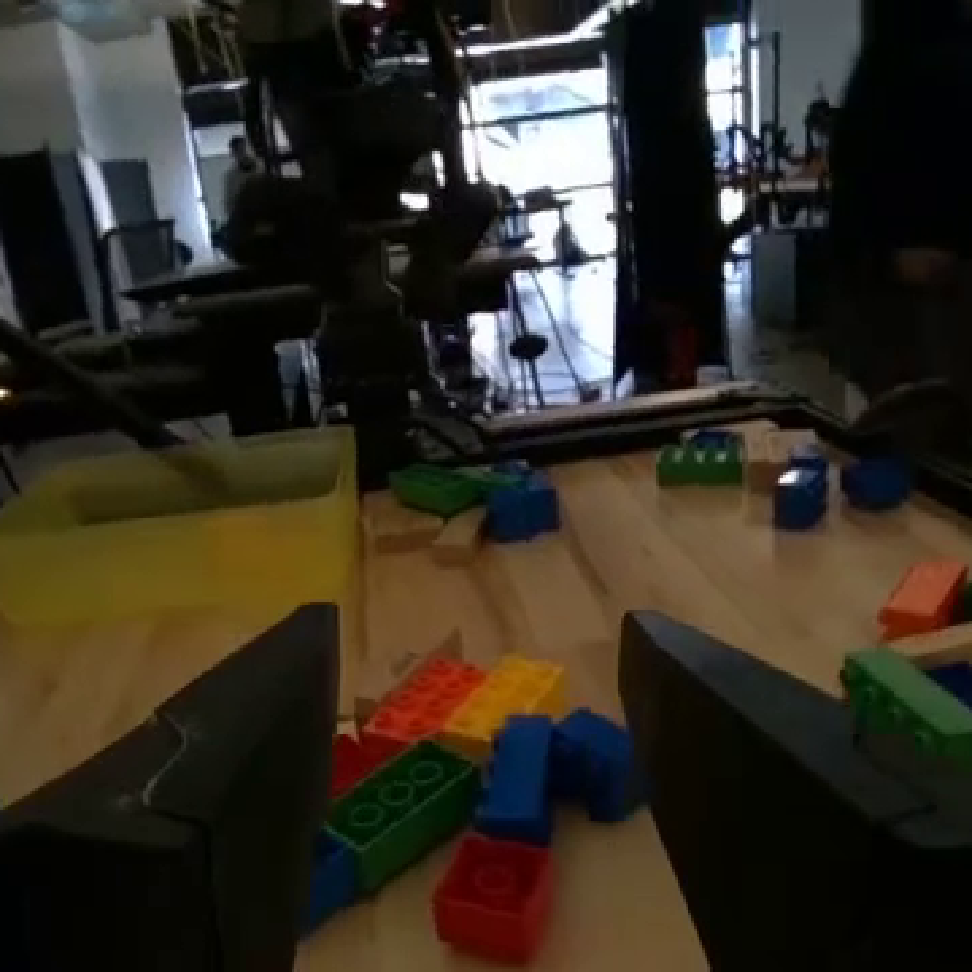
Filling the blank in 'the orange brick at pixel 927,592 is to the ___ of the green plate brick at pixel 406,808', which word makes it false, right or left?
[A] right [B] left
B

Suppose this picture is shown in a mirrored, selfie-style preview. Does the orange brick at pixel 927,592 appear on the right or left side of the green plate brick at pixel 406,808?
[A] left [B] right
A

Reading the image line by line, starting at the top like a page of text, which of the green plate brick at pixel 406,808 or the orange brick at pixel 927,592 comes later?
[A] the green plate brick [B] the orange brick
A

